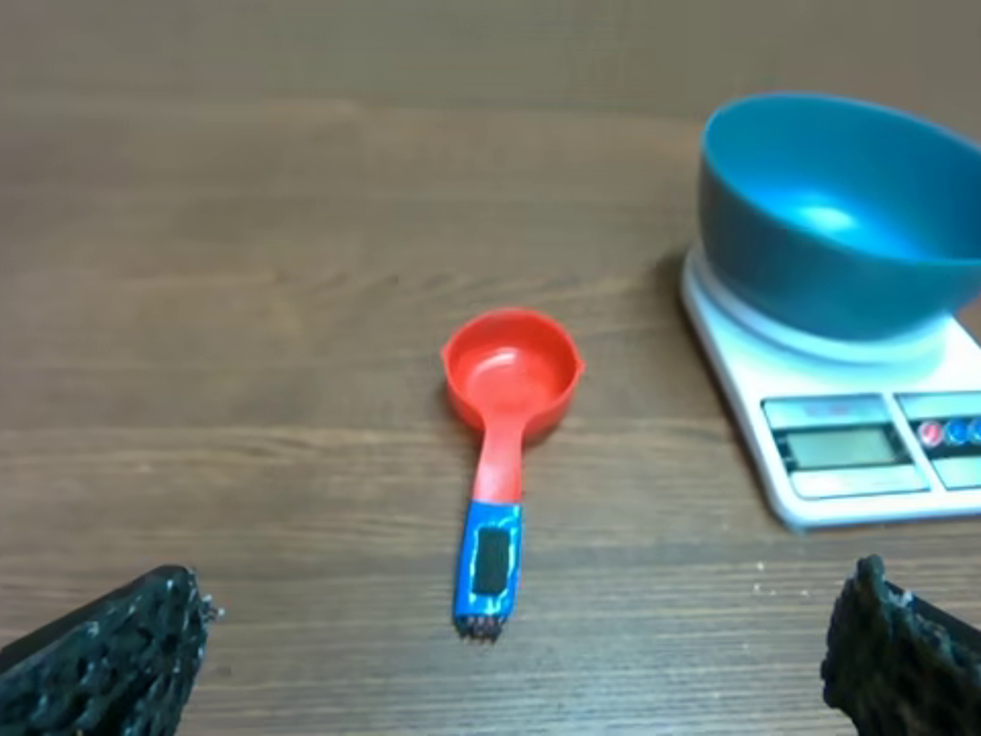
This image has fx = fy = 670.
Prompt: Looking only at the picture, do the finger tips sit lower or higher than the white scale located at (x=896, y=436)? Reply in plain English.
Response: The finger tips are lower in the picture.

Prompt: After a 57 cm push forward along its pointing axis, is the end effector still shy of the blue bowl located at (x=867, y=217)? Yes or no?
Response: no

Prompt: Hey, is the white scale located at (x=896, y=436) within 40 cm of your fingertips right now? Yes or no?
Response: yes

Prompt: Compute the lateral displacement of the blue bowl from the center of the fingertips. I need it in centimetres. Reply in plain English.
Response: I'd say 21 cm to the right.

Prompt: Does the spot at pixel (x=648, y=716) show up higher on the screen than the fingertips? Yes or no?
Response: No.

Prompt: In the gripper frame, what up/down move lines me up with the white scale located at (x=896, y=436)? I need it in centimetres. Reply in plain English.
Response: It's 10 cm down.

